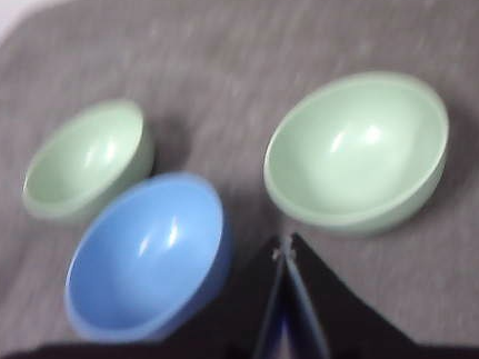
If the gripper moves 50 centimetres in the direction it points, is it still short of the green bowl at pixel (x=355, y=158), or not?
no
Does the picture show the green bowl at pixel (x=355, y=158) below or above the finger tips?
above
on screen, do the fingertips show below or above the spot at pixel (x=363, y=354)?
above
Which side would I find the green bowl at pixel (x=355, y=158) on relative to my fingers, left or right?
right
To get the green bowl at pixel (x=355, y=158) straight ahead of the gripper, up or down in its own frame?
down
